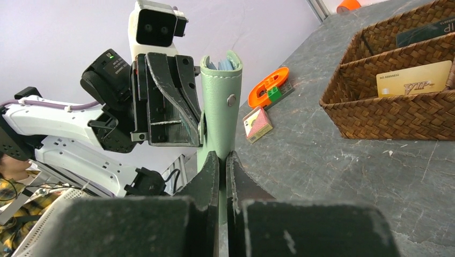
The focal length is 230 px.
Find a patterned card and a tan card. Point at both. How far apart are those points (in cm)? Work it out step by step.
Patterned card: pixel (257, 124), depth ≈ 56.9 cm
Tan card: pixel (413, 80), depth ≈ 31.6 cm
Difference across the image ≈ 18.8 cm
Depth difference = 56.9 - 31.6 = 25.3 cm
Straight-line distance = √(difference across the image² + depth difference²) = √(18.8² + 25.3²) = 31.5 cm
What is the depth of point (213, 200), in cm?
7.5
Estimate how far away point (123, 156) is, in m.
0.806
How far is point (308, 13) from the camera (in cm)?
82.5
